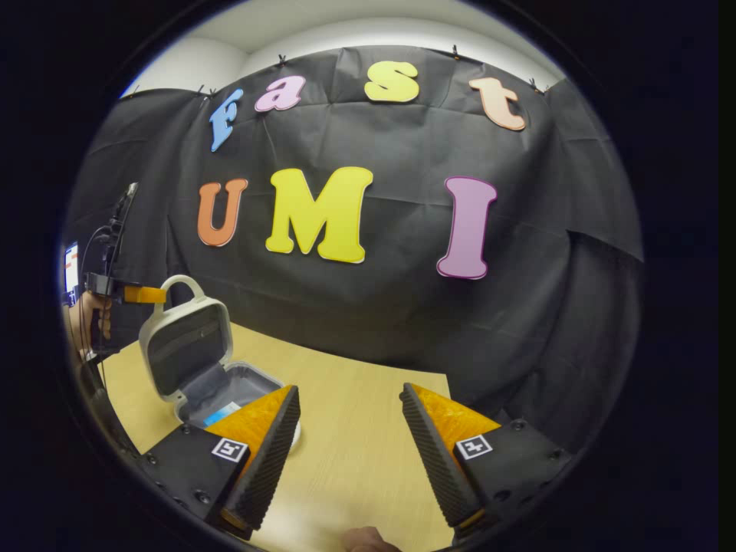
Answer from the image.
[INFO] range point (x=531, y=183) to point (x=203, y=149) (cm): 128.4
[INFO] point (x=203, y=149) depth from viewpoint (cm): 82.2
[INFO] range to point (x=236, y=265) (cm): 84.7
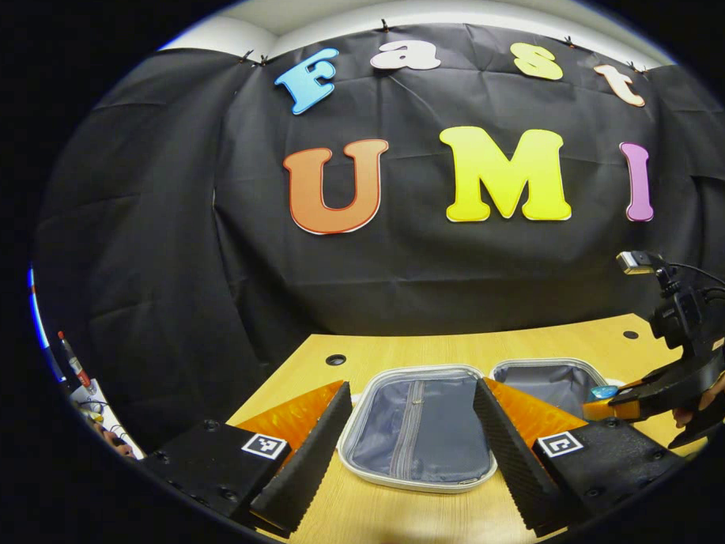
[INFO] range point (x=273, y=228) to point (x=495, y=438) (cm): 73.1
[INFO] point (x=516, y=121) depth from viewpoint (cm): 45.7
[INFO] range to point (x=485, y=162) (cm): 51.4
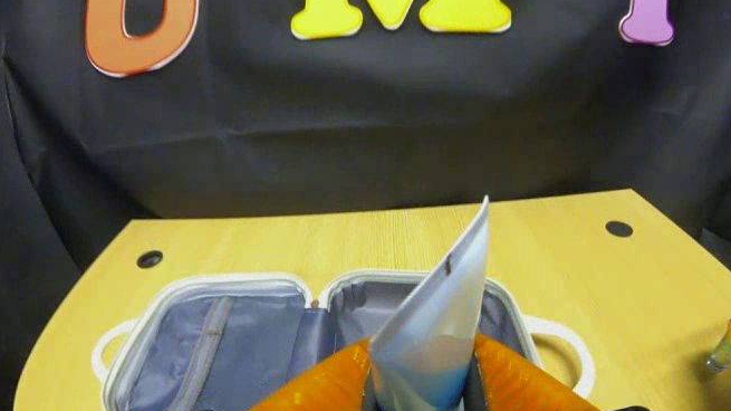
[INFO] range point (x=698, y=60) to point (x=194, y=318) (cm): 101.4
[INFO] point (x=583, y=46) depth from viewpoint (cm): 45.4
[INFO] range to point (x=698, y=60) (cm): 42.5
